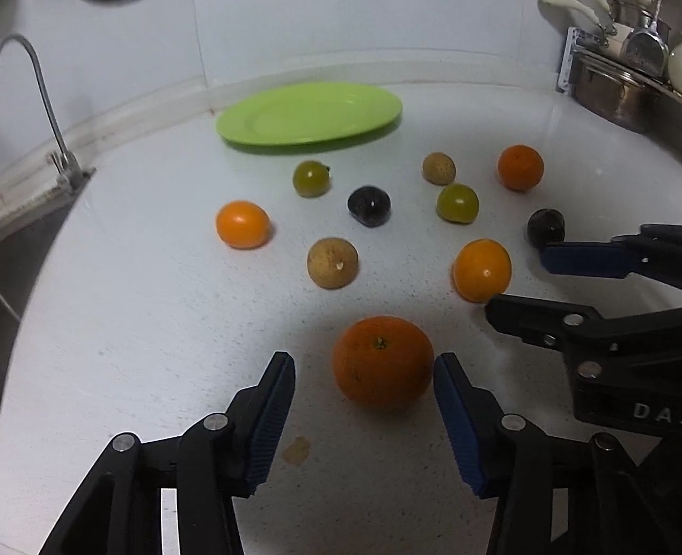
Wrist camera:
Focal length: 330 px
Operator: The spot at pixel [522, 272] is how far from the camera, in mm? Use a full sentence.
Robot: In this image, the depth of the spot at pixel [522, 272] is roughly 186 mm.
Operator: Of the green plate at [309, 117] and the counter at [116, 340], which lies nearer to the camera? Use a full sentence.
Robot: Of the green plate at [309, 117] and the counter at [116, 340], the camera is closer to the counter.
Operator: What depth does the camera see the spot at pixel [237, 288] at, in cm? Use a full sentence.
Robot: The z-distance from the camera to the spot at pixel [237, 288] is 19.1 cm.
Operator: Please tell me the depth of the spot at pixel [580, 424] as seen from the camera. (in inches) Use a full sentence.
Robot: The distance between the lens and the spot at pixel [580, 424] is 4.6 in.
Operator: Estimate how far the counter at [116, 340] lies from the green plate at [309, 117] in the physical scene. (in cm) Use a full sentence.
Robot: In the real scene, the green plate at [309, 117] and the counter at [116, 340] are separated by 32.0 cm, point to point.
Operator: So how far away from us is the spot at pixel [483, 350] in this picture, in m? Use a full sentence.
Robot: The z-distance from the camera to the spot at pixel [483, 350] is 0.152 m.
